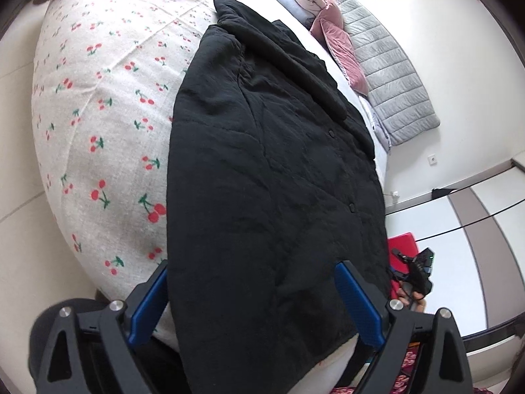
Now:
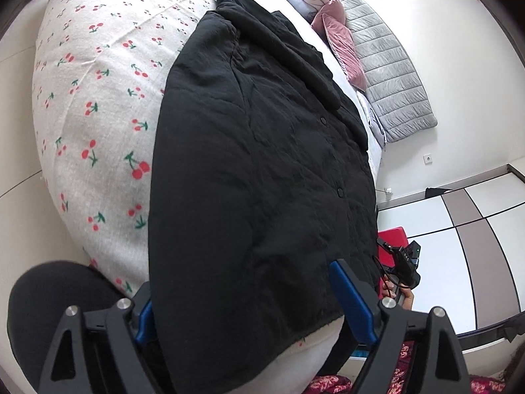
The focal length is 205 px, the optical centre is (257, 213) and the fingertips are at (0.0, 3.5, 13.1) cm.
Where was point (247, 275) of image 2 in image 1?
[270, 320]
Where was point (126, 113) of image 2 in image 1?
[135, 150]
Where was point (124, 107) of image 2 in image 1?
[132, 143]
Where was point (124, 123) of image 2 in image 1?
[134, 161]
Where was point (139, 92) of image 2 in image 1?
[146, 124]
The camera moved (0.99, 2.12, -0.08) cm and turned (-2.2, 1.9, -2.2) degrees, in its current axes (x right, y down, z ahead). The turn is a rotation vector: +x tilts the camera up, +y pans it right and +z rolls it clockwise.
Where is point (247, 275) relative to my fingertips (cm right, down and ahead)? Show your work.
Match in image 1: (270, 320)
Lens distortion: too large to triangulate
Estimated depth ≈ 12.8 cm
Right of the camera = (x - centre x) * depth / focal length = (247 - 257) * 12.8 / 205 = -0.6 cm
Down from the camera = (y - centre y) * depth / focal length = (275 - 213) * 12.8 / 205 = 3.9 cm
Offset = (right, down, depth) - fingertips = (-0.6, 3.9, 12.8) - (0.0, 3.5, 13.1) = (-0.6, 0.4, -0.3) cm
Would the fingertips close on that exact spot? yes
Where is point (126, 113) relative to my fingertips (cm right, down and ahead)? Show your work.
Match in image 1: (135, 150)
Lens distortion: too large to triangulate
Estimated depth ≈ 11.5 cm
Right of the camera ≈ -9.6 cm
Down from the camera ≈ -7.3 cm
Offset = (right, down, depth) - fingertips = (-9.6, -7.3, 11.5) - (0.0, 3.5, 13.1) = (-9.6, -10.8, -1.6) cm
Would the fingertips close on that exact spot? no
